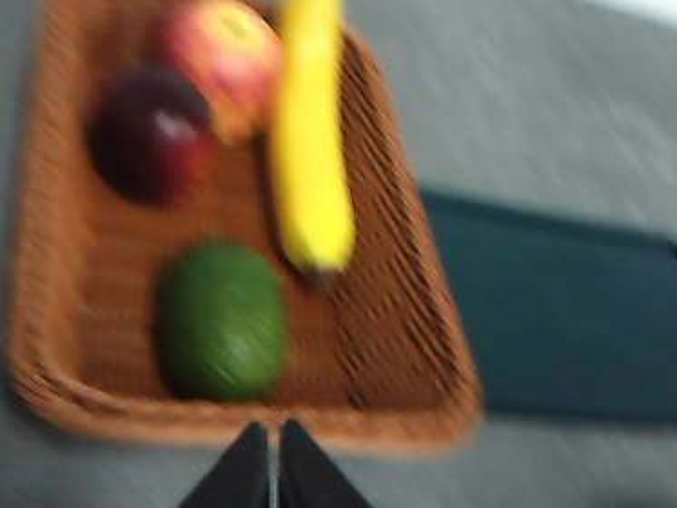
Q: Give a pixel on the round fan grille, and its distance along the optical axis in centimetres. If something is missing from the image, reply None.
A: None
Q: Point to a red apple, then give the depth in centimetres. If something is missing from the image, reply None.
A: (x=222, y=57), 41.6cm
Q: Any dark green avocado in view?
A: Yep
Q: The spot at (x=273, y=483) and the dark red-purple fruit: which one is nearer to the camera? If something is missing from the image, reply None.
A: spot at (x=273, y=483)
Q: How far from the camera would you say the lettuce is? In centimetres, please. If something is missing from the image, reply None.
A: None
Q: From where this photo was taken, how far away is the banana? In centimetres, please. If something is missing from the image, reply None.
A: 45.0
